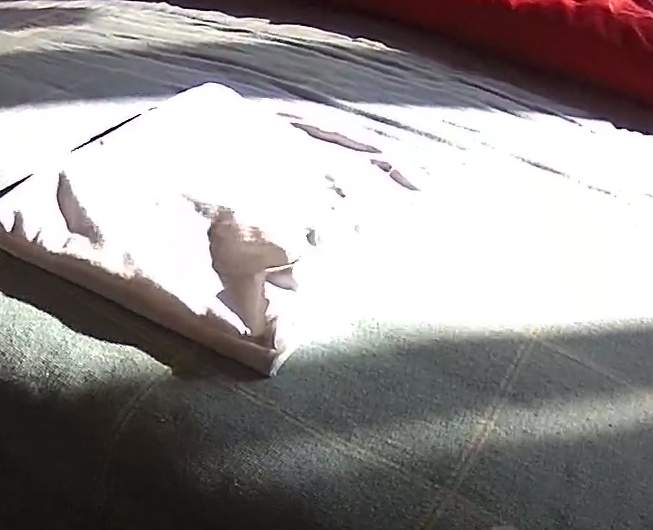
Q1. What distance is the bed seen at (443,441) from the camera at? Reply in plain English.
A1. That's 36.2 centimeters.

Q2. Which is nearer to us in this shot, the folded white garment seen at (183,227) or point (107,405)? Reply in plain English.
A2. That would be point (107,405).

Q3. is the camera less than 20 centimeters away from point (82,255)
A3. No.

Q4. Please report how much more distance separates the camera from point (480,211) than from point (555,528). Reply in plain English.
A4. Roughly 24.3 centimeters.

